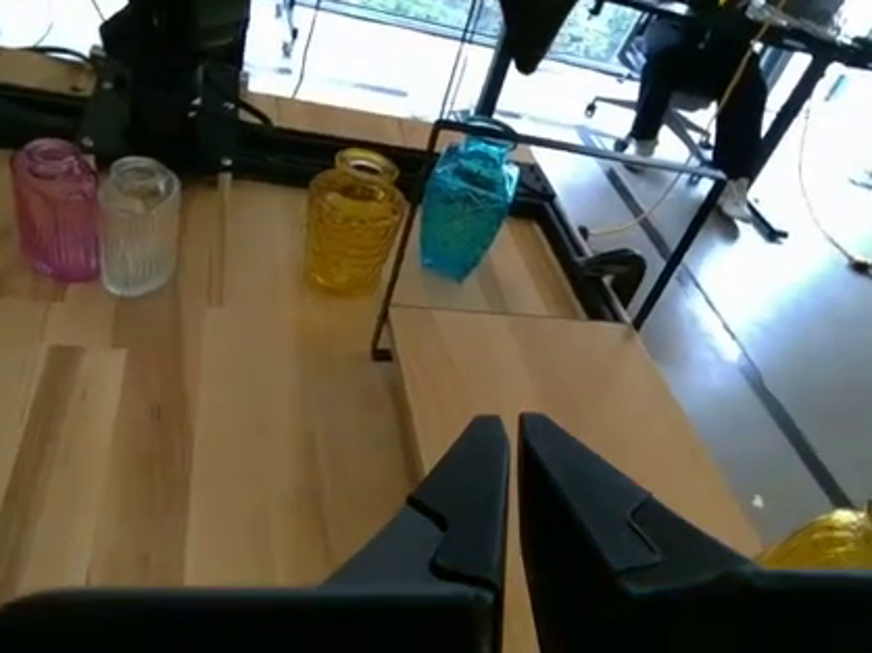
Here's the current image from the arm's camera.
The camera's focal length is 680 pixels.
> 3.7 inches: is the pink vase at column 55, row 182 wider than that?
no
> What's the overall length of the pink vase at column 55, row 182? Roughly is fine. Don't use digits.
four inches
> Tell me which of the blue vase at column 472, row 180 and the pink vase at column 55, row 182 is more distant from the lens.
the blue vase
